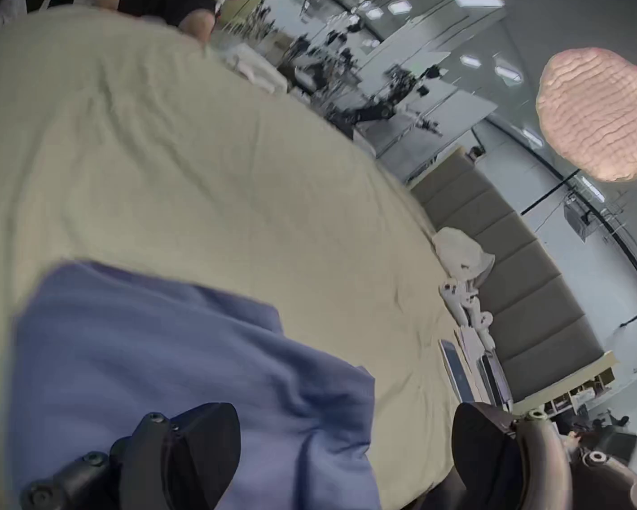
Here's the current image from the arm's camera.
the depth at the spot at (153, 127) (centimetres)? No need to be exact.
Maybe 25 cm.

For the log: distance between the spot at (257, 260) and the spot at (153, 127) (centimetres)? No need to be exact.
About 22 cm apart.

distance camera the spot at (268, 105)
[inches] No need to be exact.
I'd estimate 24 in.

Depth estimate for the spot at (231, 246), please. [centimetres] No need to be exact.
The camera is 24 cm from the spot at (231, 246).

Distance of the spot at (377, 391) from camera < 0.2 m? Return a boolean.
false

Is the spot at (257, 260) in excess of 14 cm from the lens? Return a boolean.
true

